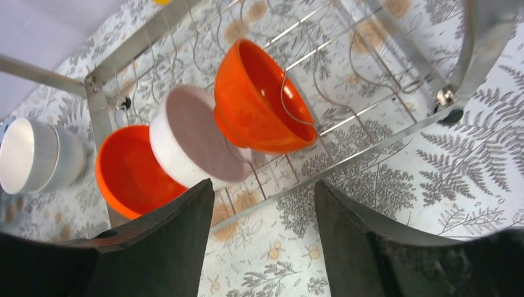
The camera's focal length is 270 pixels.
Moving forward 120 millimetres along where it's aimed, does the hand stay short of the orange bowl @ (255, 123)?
no
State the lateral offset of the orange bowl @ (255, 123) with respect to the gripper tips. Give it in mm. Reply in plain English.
Measured left/right from the fingertips, the orange bowl @ (255, 123) sits 6 millimetres left.
